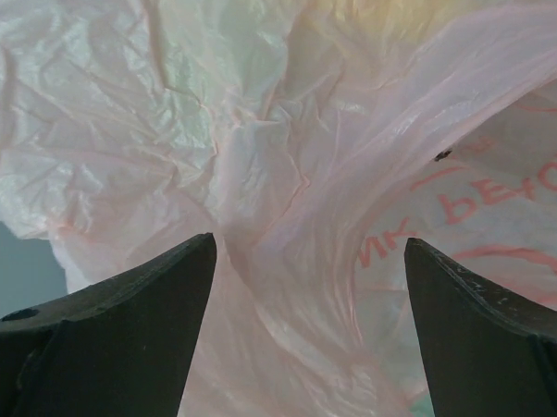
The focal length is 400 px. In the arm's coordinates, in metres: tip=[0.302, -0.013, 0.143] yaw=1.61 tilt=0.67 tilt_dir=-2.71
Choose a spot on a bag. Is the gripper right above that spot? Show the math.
Bag: at (232, 104)
Spot straight below the gripper: (309, 244)
Error right in the picture ≈ -0.029 m
Error up in the picture ≈ 0.050 m
Picture right, in the arm's axes = (cos(yaw), sin(yaw)) = (cos(1.61), sin(1.61)) = (-0.039, 0.999)
Picture up, in the arm's axes = (-sin(yaw), cos(yaw)) = (-0.999, -0.039)
Move = error right · picture right + error up · picture up = -0.029 · (-0.039, 0.999) + 0.050 · (-0.999, -0.039) = (-0.049, -0.031) m
New position = tip + move = (0.302, -0.013) + (-0.049, -0.031) = (0.253, -0.044) m
Distance to move = √((-0.049)² + (-0.031)²) = 0.058 m
Lined up (within 0.02 m)? 0.058 ≥ 0.02, so no
